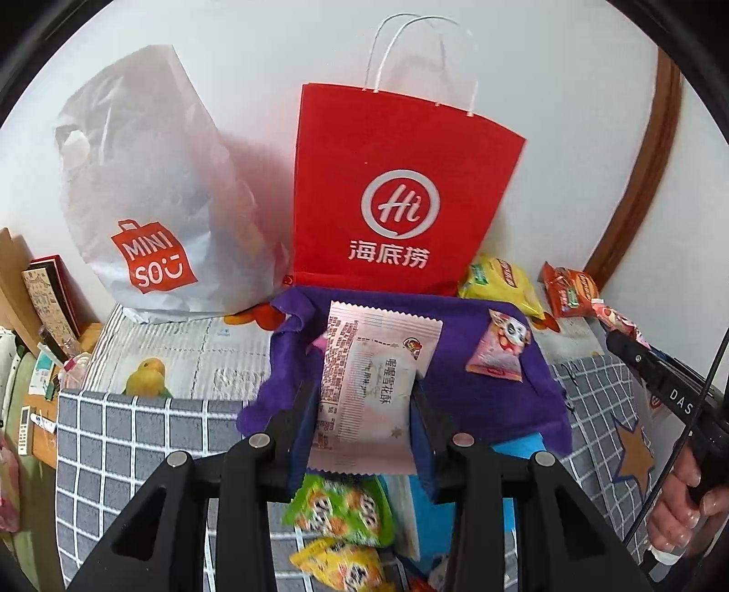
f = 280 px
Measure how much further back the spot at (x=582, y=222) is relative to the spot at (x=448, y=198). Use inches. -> 6.8
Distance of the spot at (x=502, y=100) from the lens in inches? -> 11.0
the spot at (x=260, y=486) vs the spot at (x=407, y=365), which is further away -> spot at (x=407, y=365)
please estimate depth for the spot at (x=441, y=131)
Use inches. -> 8.5
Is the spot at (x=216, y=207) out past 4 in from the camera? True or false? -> True.
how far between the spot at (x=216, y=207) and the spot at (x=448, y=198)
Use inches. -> 9.3
